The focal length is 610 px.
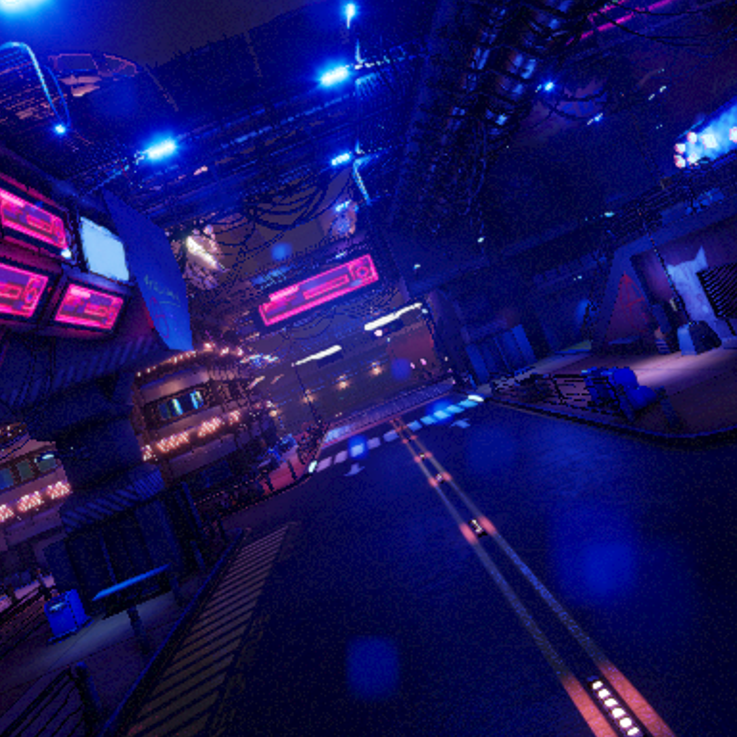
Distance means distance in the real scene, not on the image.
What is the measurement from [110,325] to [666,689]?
1797cm

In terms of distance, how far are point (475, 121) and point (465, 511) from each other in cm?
1405

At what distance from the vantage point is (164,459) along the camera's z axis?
119 ft

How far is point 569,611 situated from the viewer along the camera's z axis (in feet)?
30.9

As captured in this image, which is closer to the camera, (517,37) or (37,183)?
(37,183)

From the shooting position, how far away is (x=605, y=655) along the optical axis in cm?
806

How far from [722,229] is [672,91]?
2512 cm

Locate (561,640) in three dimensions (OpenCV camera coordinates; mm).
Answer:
(2604, 3645, 8768)

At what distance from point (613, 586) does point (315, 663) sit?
5188 millimetres

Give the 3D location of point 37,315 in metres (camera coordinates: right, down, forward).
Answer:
(-8.39, -1.38, 15.21)

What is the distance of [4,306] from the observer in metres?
13.7

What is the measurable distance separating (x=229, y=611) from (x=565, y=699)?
10577 mm

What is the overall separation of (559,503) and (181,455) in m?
27.5

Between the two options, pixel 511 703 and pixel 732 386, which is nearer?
pixel 511 703

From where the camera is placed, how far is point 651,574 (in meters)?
9.47

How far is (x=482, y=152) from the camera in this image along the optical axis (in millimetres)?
24829

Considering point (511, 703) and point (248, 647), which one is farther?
point (248, 647)

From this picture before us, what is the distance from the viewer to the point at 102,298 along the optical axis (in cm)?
1839

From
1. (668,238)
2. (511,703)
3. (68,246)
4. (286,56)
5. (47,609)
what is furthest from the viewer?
(286,56)

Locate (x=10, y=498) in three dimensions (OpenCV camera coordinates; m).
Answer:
(-21.02, 7.45, 36.03)

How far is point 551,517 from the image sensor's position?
13.3 meters

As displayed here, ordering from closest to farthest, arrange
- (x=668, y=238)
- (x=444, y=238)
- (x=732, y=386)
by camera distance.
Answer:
(x=732, y=386) < (x=668, y=238) < (x=444, y=238)

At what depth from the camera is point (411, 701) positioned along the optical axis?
346 inches
